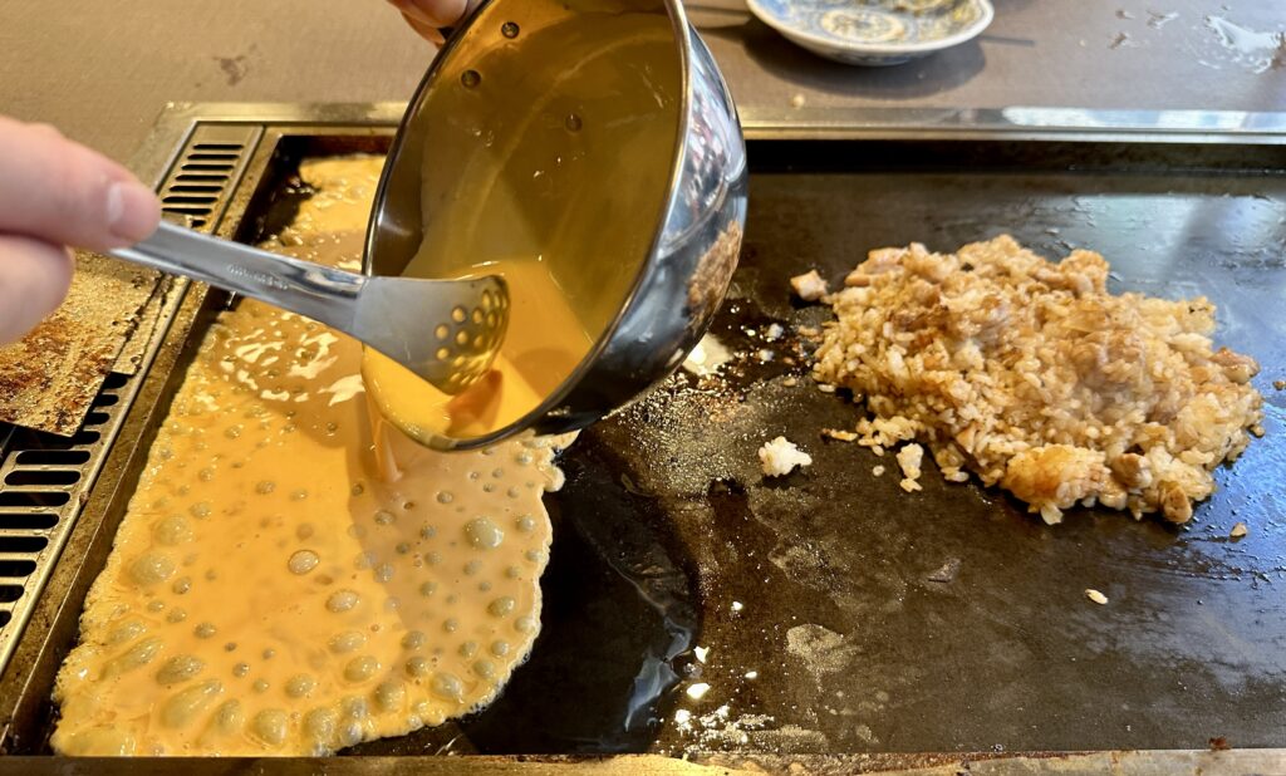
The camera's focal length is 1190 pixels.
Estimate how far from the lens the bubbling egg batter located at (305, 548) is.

53.0 cm

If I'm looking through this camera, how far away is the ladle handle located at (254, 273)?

40.1 cm

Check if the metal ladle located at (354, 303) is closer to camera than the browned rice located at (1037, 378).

Yes

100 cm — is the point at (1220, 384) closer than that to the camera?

Yes

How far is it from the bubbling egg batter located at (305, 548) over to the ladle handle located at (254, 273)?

17.0 cm

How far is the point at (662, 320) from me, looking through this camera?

43.4 cm

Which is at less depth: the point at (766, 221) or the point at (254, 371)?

The point at (254, 371)

